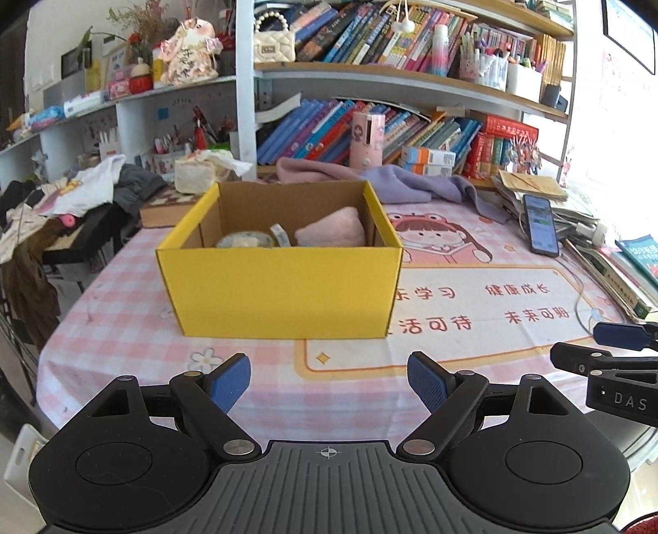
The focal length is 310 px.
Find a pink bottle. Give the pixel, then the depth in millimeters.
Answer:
(367, 140), 686 millimeters

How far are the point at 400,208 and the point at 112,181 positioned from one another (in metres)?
0.715

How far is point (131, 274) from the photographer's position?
429 millimetres

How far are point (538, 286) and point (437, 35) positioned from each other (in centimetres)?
66.5

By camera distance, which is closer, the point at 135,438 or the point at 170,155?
the point at 135,438

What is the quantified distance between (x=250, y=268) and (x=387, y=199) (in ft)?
1.576

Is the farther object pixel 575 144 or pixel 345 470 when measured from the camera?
pixel 575 144

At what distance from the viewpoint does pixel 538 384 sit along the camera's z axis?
78 millimetres

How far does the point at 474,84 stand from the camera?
613 millimetres

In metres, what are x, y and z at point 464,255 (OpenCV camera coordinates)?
(0.241, -0.051, 0.514)

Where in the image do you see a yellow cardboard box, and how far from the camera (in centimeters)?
[280,288], 29.3 centimeters

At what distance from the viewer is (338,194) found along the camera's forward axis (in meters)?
0.450

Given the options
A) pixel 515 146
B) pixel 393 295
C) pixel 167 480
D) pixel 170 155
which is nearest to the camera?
pixel 167 480

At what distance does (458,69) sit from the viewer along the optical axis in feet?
2.100

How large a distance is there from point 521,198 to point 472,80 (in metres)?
0.335

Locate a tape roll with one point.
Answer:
[246, 240]

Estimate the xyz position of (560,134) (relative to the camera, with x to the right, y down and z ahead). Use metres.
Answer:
(0.741, -0.482, 0.694)

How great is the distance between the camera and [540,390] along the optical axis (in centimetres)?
7.6

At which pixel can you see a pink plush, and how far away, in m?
(331, 231), 0.401 m

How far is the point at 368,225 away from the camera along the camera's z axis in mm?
415

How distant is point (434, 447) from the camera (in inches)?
2.31
